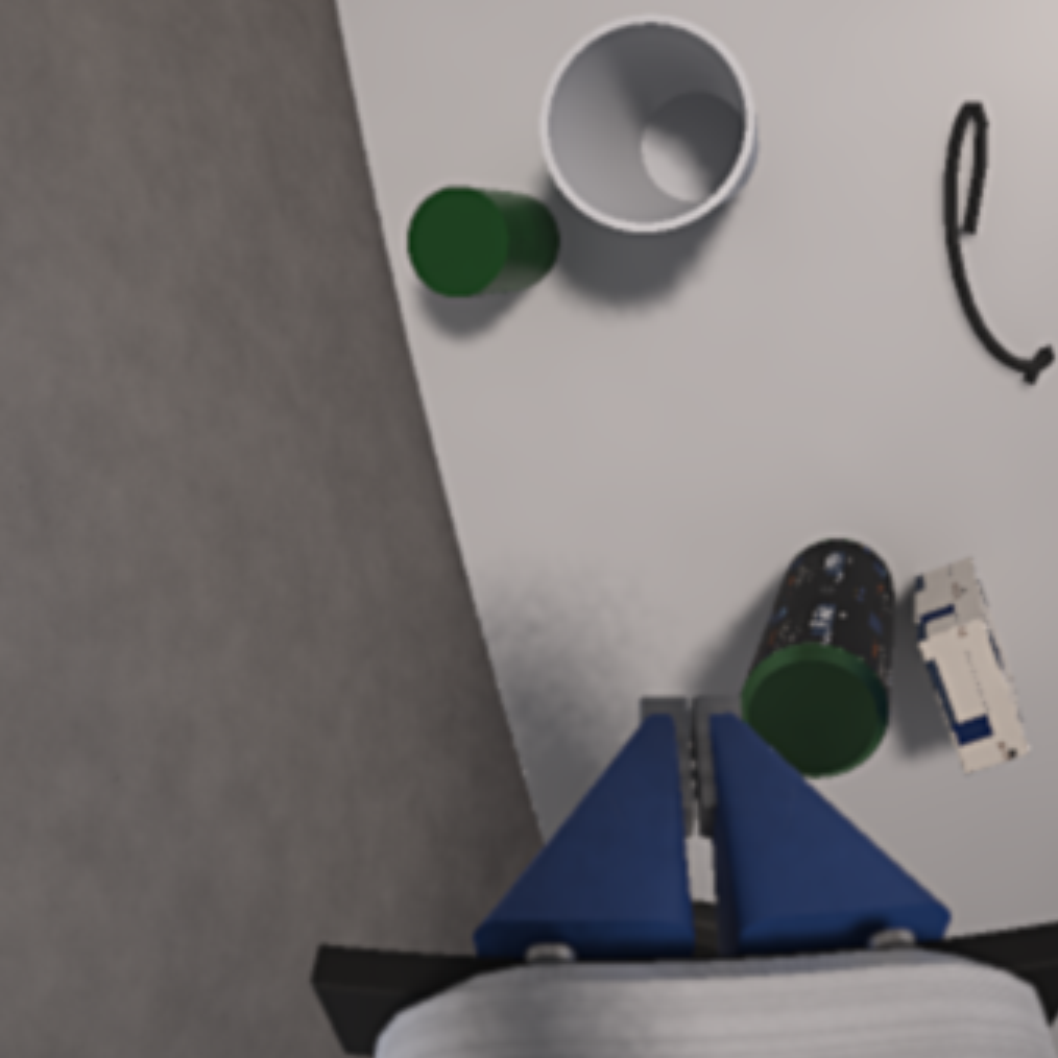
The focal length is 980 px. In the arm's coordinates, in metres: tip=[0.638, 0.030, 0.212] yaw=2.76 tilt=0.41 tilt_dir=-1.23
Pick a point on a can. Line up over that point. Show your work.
Can: at (824, 662)
Going straight down, the gripper lands at: (830, 398)
Error right in the image ≈ 0.010 m
Error up in the image ≈ -0.068 m
Image right, in the arm's axes = (cos(yaw), sin(yaw)) = (cos(2.76), sin(2.76)) = (-0.928, 0.372)
Image up, in the arm's axes = (-sin(yaw), cos(yaw)) = (-0.372, -0.928)
Move = error right × image right + error up × image up = 0.010 × (-0.928, 0.372) + (-0.068) × (-0.372, -0.928) = (0.016, 0.067) m
Goal = tip + move = (0.638, 0.030) + (0.016, 0.067) = (0.654, 0.097) m
Distance to move = √(0.016² + 0.067²) = 0.069 m
Already lined up (within 0.02 m)? 0.069 ≥ 0.02, so no
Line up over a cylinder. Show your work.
Cylinder: at (480, 242)
Going straight down, the gripper lands at: (830, 398)
Error right in the image ≈ -0.139 m
Error up in the image ≈ 0.070 m
Image right, in the arm's axes = (cos(yaw), sin(yaw)) = (cos(2.76), sin(2.76)) = (-0.928, 0.372)
Image up, in the arm's axes = (-sin(yaw), cos(yaw)) = (-0.372, -0.928)
Move = error right × image right + error up × image up = -0.139 × (-0.928, 0.372) + 0.070 × (-0.372, -0.928) = (0.103, -0.117) m
Goal = tip + move = (0.638, 0.030) + (0.103, -0.117) = (0.741, -0.087) m
Distance to move = √(0.103² + (-0.117)²) = 0.156 m
Already lined up (within 0.02 m)? 0.156 ≥ 0.02, so no
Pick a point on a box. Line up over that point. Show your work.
Box: at (968, 668)
Going straight down, the gripper lands at: (830, 398)
Error right in the image ≈ 0.064 m
Error up in the image ≈ -0.093 m
Image right, in the arm's axes = (cos(yaw), sin(yaw)) = (cos(2.76), sin(2.76)) = (-0.928, 0.372)
Image up, in the arm's axes = (-sin(yaw), cos(yaw)) = (-0.372, -0.928)
Move = error right × image right + error up × image up = 0.064 × (-0.928, 0.372) + (-0.093) × (-0.372, -0.928) = (-0.025, 0.110) m
Goal = tip + move = (0.638, 0.030) + (-0.025, 0.110) = (0.613, 0.140) m
Distance to move = √((-0.025)² + 0.110²) = 0.113 m
Already lined up (within 0.02 m)? 0.113 ≥ 0.02, so no
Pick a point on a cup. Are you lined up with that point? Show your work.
Cup: at (649, 123)
Going straight down, the gripper lands at: (830, 398)
Error right in the image ≈ -0.082 m
Error up in the image ≈ 0.124 m
Image right, in the arm's axes = (cos(yaw), sin(yaw)) = (cos(2.76), sin(2.76)) = (-0.928, 0.372)
Image up, in the arm's axes = (-sin(yaw), cos(yaw)) = (-0.372, -0.928)
Move = error right × image right + error up × image up = -0.082 × (-0.928, 0.372) + 0.124 × (-0.372, -0.928) = (0.030, -0.146) m
Goal = tip + move = (0.638, 0.030) + (0.030, -0.146) = (0.668, -0.116) m
Distance to move = √(0.030² + (-0.146)²) = 0.149 m
Lined up (within 0.02 m)? 0.149 ≥ 0.02, so no
